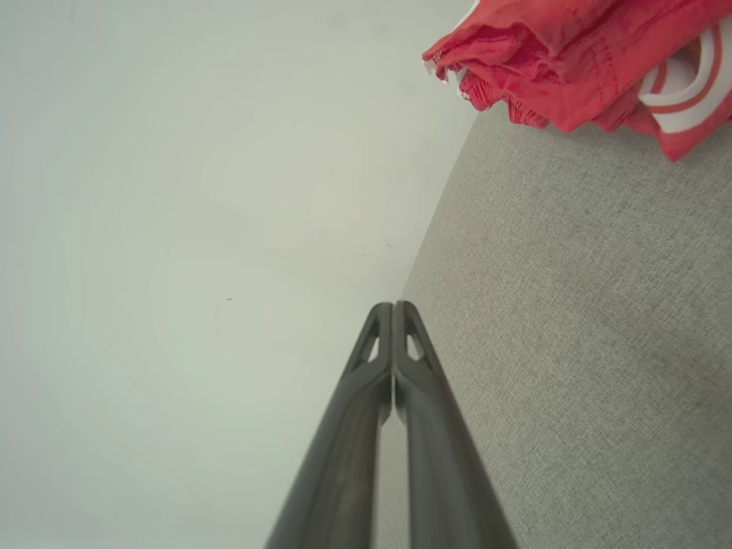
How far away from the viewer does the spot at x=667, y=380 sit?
13.7 centimeters
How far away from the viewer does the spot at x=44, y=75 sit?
55.9 centimeters
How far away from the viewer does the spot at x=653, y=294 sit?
15.3 centimeters
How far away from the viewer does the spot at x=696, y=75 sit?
13.1 centimeters
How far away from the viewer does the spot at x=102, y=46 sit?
55.2 centimeters
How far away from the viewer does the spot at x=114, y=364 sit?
68.0 centimeters
